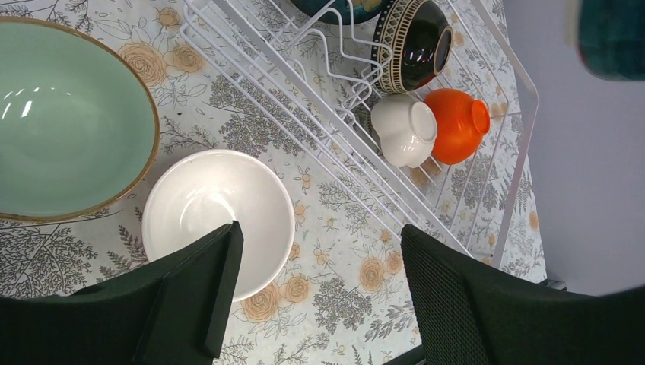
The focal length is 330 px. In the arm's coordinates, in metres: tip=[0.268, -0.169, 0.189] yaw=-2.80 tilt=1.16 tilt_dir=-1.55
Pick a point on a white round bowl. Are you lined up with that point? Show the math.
White round bowl: pixel (205, 205)
Spot straight below the gripper: (204, 235)
Gap right in the image ≈ -0.003 m
Gap up in the image ≈ 0.027 m
Image right, in the arm's axes = (cos(yaw), sin(yaw)) = (cos(-2.80), sin(-2.80)) = (-0.942, -0.335)
Image up, in the arm's axes = (-sin(yaw), cos(yaw)) = (0.335, -0.942)
Move = gap right × image right + gap up × image up = -0.003 × (-0.942, -0.335) + 0.027 × (0.335, -0.942) = (0.012, -0.024) m
Target = tip + move = (0.268, -0.169) + (0.012, -0.024) = (0.280, -0.193) m
Length of the move = √(0.012² + (-0.024)²) = 0.027 m
Lined up (within 0.02 m)? 0.027 ≥ 0.02, so no
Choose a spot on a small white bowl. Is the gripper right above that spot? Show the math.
Small white bowl: pixel (403, 129)
Spot straight below the gripper: (204, 235)
Gap right in the image ≈ 0.199 m
Gap up in the image ≈ 0.124 m
Image right, in the arm's axes = (cos(yaw), sin(yaw)) = (cos(-2.80), sin(-2.80)) = (-0.942, -0.335)
Image up, in the arm's axes = (-sin(yaw), cos(yaw)) = (0.335, -0.942)
Move = gap right × image right + gap up × image up = 0.199 × (-0.942, -0.335) + 0.124 × (0.335, -0.942) = (-0.146, -0.183) m
Target = tip + move = (0.268, -0.169) + (-0.146, -0.183) = (0.122, -0.352) m
Length of the move = √((-0.146)² + (-0.183)²) = 0.234 m
Lined up (within 0.02 m)? 0.234 ≥ 0.02, so no
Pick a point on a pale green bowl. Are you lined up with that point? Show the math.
Pale green bowl: pixel (61, 122)
Spot straight below the gripper: (204, 235)
Gap right in the image ≈ -0.111 m
Gap up in the image ≈ 0.082 m
Image right, in the arm's axes = (cos(yaw), sin(yaw)) = (cos(-2.80), sin(-2.80)) = (-0.942, -0.335)
Image up, in the arm's axes = (-sin(yaw), cos(yaw)) = (0.335, -0.942)
Move = gap right × image right + gap up × image up = -0.111 × (-0.942, -0.335) + 0.082 × (0.335, -0.942) = (0.132, -0.040) m
Target = tip + move = (0.268, -0.169) + (0.132, -0.040) = (0.400, -0.209) m
Length of the move = √(0.132² + (-0.040)²) = 0.138 m
Lined up (within 0.02 m)? 0.138 ≥ 0.02, so no
